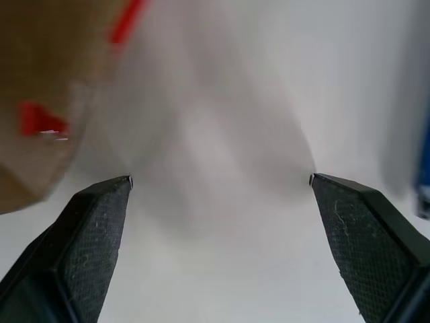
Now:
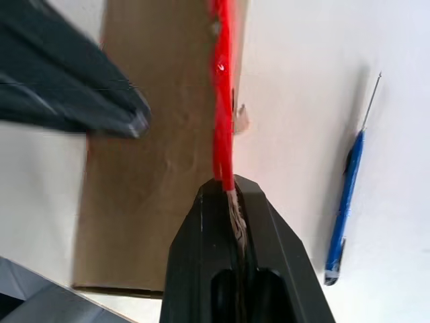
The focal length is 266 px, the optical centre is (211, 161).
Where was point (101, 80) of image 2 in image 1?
moved
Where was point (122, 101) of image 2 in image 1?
moved
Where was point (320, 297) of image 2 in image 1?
on the gripper
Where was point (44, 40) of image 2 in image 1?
moved
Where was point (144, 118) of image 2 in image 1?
moved
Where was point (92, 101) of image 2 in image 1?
moved
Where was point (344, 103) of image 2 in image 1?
out of view
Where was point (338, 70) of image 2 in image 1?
out of view
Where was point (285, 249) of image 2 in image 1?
on the gripper
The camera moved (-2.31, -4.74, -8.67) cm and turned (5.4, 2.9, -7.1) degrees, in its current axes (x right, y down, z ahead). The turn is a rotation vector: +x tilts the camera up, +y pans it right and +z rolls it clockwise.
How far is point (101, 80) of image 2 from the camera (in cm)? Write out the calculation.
In image 1: it moved, so can't triangulate
Estimated depth ≈ 6.9 cm
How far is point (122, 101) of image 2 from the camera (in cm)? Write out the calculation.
In image 1: it moved, so can't triangulate
Estimated depth ≈ 7.2 cm
